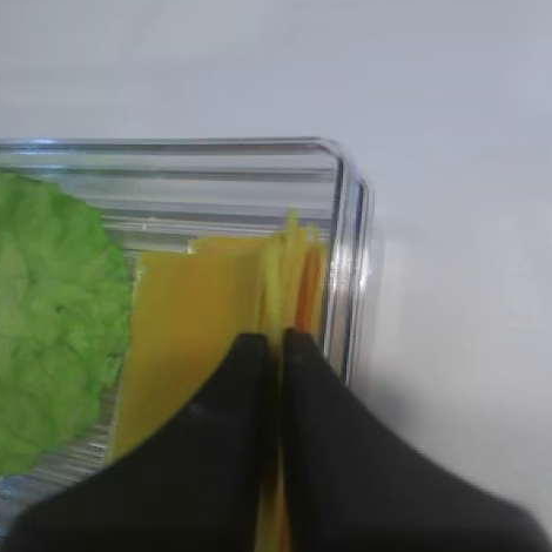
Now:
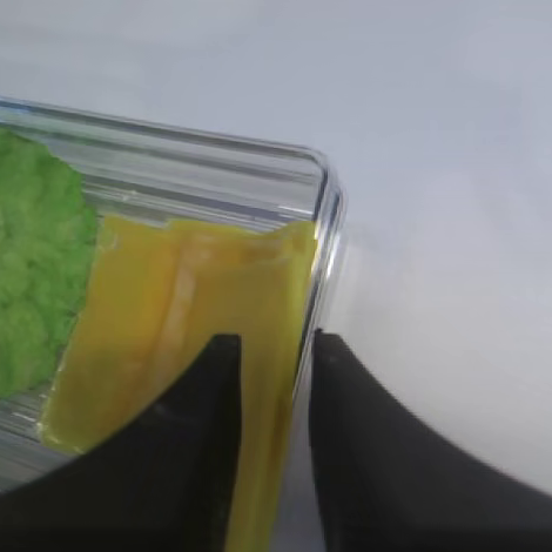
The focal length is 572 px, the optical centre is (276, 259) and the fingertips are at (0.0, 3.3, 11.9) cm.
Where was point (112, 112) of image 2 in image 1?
[118, 136]
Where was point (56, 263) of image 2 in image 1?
[87, 304]
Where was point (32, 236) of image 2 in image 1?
[57, 280]
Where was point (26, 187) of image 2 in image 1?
[45, 230]
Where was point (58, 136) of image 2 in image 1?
[69, 172]
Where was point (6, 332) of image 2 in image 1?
[43, 382]
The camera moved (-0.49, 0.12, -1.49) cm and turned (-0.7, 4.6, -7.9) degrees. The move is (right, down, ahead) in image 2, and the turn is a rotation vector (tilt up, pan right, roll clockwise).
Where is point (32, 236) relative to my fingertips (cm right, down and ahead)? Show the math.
Same point in image 1: (57, 280)
Lens distortion: small
Without the rotation = (57, 280) rotated by (0.7, -4.6, 7.9) degrees = (2, 239)
Shift in x = 2 - 32 = -30 px
Pixels from centre = 2 - 276 = -274 px
Depth = (focal length * move right - pixels from centre * move ahead) / shift = (572 * (-0.49) - (-274) * (-1.49)) / (-30) = (-280.28 - 408.26) / (-30) = -688.54 / (-30) = 23.0 cm
Right of the camera = (x - centre x) * depth / focal length = (32 - 276) * 23.0 / 572 = -9.8 cm
Down from the camera = (y - centre y) * depth / focal length = (236 - 259) * 23.0 / 572 = -0.9 cm
Offset = (right, down, depth) - fingertips = (-9.8, -0.9, 23.0) - (0.0, 3.3, 11.9) = (-9.8, -4.2, 11.1) cm
Between the fingers? no
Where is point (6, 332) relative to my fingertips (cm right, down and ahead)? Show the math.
Same point in image 1: (43, 382)
Lens distortion: small
Without the rotation = (43, 382) rotated by (0.7, -4.6, 7.9) degrees = (-27, 342)
Shift in x = -27 - 6 = -33 px
Pixels from centre = -27 - 276 = -303 px
Depth = (focal length * move right - pixels from centre * move ahead) / shift = (572 * (-0.49) - (-303) * (-1.49)) / (-33) = (-280.28 - 451.47) / (-33) = -731.75 / (-33) = 22.2 cm
Right of the camera = (x - centre x) * depth / focal length = (6 - 276) * 22.2 / 572 = -10.5 cm
Down from the camera = (y - centre y) * depth / focal length = (332 - 259) * 22.2 / 572 = 2.8 cm
Offset = (right, down, depth) - fingertips = (-10.5, 2.8, 22.2) - (0.0, 3.3, 11.9) = (-10.5, -0.5, 10.3) cm
Between the fingers? no
